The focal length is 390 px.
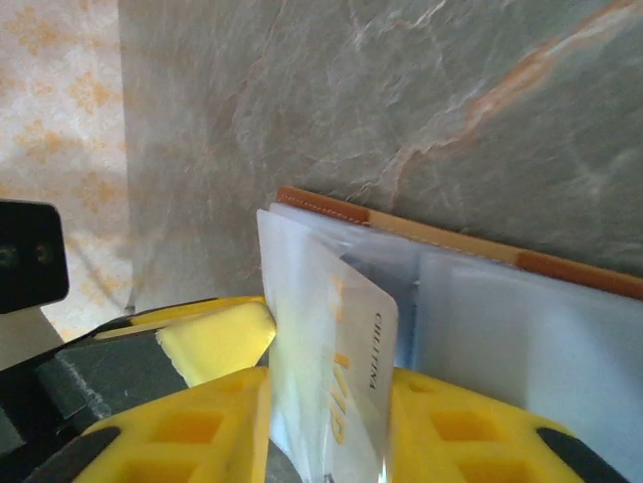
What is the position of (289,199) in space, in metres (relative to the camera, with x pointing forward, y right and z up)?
(0.157, -0.014, 0.015)

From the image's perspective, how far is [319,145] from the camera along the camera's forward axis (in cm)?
13.8

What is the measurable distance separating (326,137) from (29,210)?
0.12m

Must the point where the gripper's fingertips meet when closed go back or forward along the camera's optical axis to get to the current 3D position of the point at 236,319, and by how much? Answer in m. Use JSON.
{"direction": "forward", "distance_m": 0.044}

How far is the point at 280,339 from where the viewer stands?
0.14 m

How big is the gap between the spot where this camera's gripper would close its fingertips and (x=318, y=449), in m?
0.04

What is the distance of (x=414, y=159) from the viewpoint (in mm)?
102

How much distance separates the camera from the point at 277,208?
0.15 meters

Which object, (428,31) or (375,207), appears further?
(375,207)

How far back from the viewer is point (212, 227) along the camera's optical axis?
240 millimetres

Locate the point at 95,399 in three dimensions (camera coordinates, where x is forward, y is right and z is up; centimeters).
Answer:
(12.4, -7.3, -5.1)

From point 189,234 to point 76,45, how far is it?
0.45m

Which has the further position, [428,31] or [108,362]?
[108,362]

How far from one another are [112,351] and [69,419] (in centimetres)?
3.3

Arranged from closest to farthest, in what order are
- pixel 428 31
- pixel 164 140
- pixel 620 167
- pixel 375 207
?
pixel 620 167 < pixel 428 31 < pixel 375 207 < pixel 164 140

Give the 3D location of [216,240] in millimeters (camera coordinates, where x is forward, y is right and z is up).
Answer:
(234, -65, -2)

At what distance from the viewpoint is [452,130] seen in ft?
0.30

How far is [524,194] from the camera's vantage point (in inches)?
3.09

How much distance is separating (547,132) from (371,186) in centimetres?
5.2

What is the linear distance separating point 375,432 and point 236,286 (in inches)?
5.41

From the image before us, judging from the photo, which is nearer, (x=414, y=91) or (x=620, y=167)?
(x=620, y=167)

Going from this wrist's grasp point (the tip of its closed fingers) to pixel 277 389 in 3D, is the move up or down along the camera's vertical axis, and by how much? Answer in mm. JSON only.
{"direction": "down", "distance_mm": 22}

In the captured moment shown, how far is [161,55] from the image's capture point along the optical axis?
0.32 m

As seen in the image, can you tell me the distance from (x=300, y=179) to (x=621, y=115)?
10.3cm

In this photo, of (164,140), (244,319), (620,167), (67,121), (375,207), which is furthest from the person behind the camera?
(67,121)

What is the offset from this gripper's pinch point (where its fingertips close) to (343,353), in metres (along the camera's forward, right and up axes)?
(0.009, 0.004, 0.005)

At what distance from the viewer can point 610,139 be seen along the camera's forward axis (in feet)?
0.21
